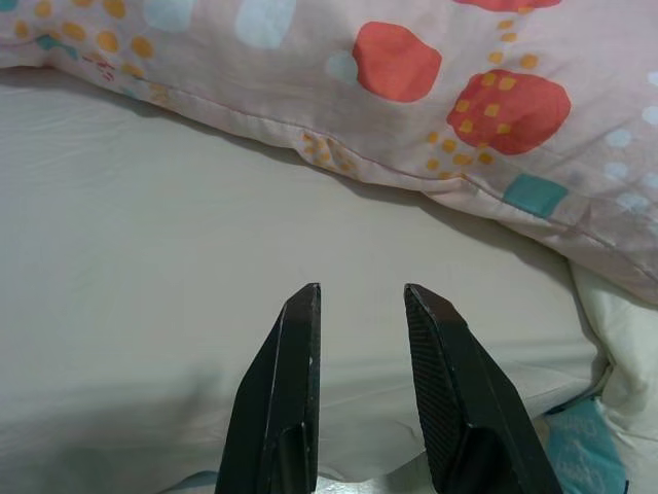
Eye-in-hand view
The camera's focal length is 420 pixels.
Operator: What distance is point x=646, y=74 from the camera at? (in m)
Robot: 0.266 m
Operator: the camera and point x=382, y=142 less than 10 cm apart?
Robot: No
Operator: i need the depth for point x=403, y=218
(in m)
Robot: 0.344 m
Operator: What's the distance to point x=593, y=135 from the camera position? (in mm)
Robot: 269 mm
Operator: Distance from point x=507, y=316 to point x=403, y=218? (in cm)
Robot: 11.2 cm
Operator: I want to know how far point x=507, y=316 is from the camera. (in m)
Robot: 0.323 m
